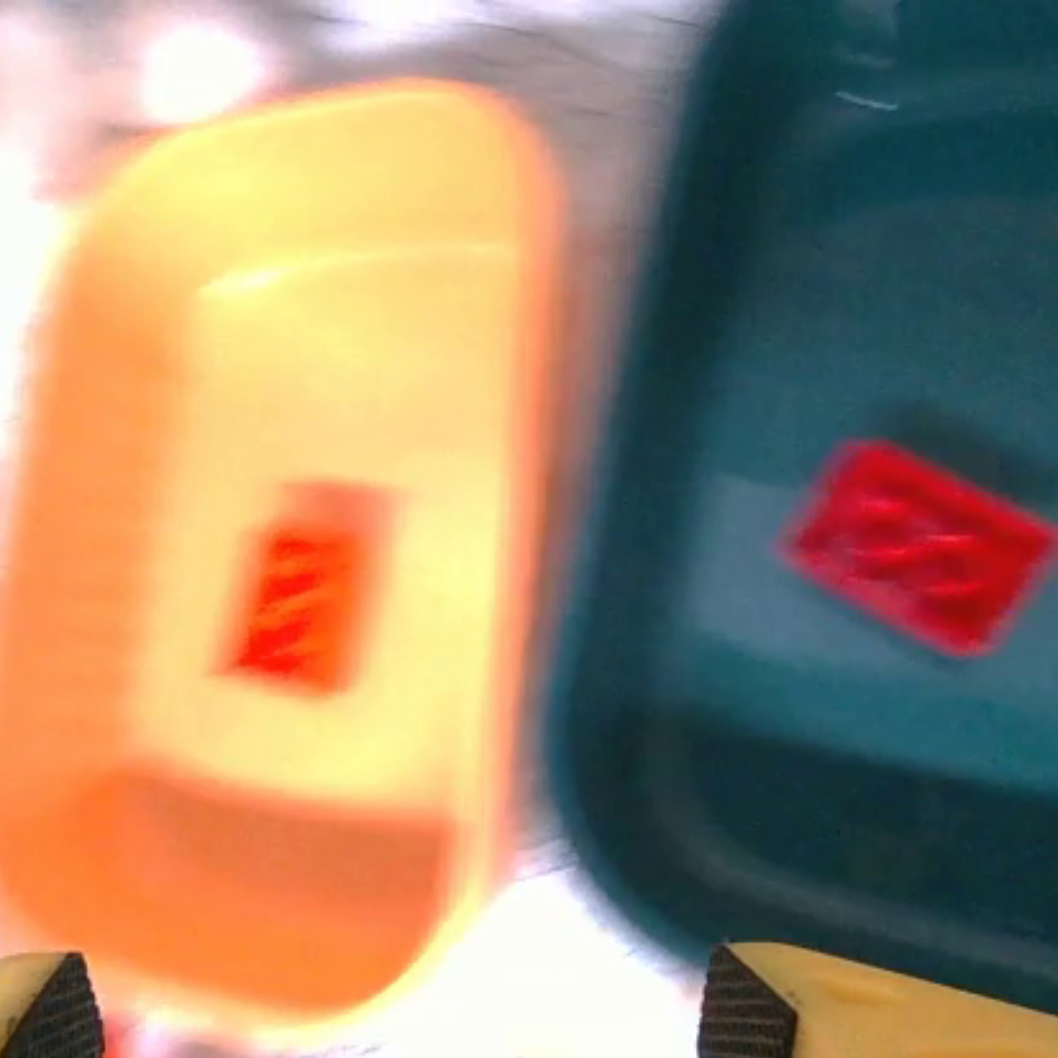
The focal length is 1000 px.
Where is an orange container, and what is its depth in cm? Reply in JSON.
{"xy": [231, 774], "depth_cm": 32.1}
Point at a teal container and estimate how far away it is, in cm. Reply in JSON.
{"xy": [926, 244], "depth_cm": 25.7}
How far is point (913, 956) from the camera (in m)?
0.238
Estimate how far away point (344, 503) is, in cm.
32.0
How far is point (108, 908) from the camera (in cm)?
29.3
